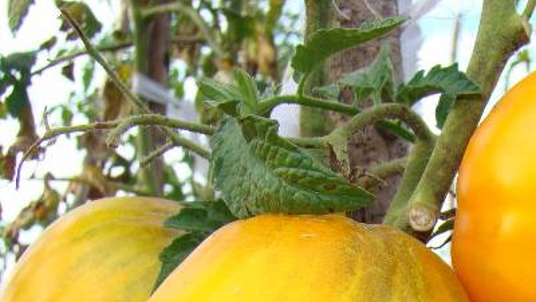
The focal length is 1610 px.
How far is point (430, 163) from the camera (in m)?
0.541
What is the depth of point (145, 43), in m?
1.080
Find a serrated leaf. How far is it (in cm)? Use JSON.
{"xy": [275, 175], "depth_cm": 50.1}
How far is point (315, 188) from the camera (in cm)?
50.2
